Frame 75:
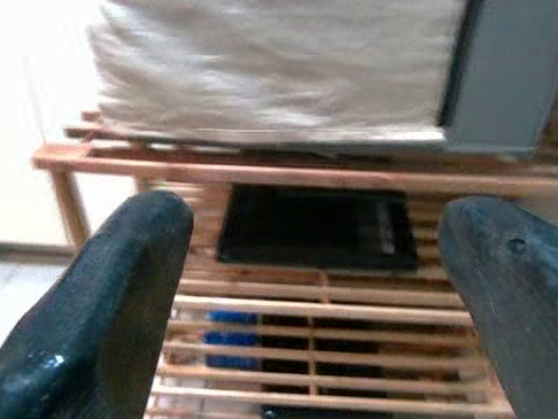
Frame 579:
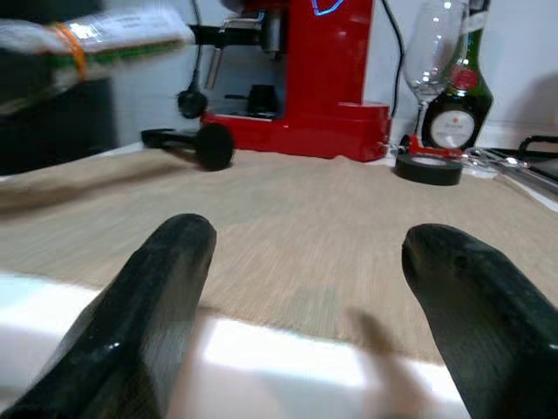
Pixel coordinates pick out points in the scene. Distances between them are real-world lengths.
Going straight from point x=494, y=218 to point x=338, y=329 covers twenty centimetres.
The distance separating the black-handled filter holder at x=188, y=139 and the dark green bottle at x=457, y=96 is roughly thirty-eight centimetres.
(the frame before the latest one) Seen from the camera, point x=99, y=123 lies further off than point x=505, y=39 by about eleven centimetres.
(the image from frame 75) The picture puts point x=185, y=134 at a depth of forty-six centimetres.
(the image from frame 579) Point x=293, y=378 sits twelve centimetres from the camera.
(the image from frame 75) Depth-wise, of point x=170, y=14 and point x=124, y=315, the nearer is point x=124, y=315.
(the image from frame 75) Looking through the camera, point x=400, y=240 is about sixty-seven centimetres away.
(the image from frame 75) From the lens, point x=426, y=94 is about forty-two centimetres away.
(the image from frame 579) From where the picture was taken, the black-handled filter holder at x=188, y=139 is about thirty-eight centimetres away.
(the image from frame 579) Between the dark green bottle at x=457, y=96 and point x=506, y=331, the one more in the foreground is point x=506, y=331.
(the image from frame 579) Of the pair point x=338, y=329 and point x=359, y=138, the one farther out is point x=359, y=138.
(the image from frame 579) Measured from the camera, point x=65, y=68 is twenty-one centimetres away.
